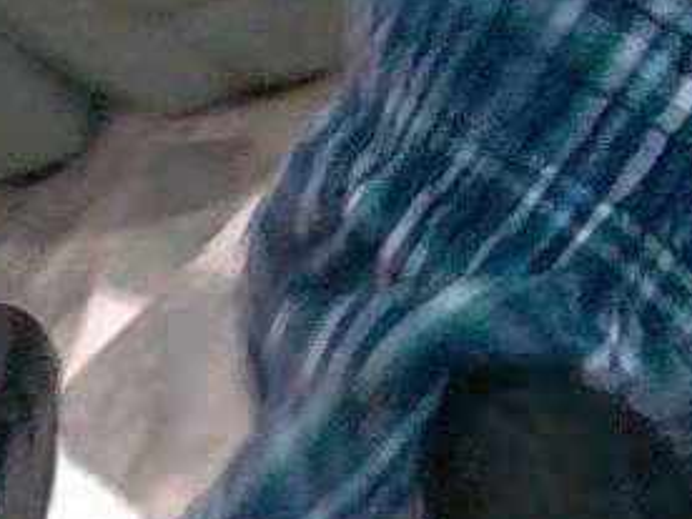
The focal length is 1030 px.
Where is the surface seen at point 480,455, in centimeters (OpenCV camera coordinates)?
(1.1, 1.6, 8.6)

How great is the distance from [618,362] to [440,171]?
0.03m

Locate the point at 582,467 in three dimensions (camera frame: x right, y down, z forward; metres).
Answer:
(0.017, 0.015, 0.077)

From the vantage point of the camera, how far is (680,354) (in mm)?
106

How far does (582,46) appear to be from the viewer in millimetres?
104

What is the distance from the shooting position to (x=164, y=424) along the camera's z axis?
1012mm

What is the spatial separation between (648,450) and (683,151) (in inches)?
1.44

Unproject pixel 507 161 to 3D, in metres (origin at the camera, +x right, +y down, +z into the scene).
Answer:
(0.016, -0.010, 0.108)

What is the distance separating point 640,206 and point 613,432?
0.109ft

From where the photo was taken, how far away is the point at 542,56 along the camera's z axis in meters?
0.11

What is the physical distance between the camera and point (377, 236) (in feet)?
0.37

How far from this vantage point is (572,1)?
4.04 inches

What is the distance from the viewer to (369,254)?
0.11 metres

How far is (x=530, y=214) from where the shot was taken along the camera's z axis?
0.11m

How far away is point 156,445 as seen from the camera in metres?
1.00
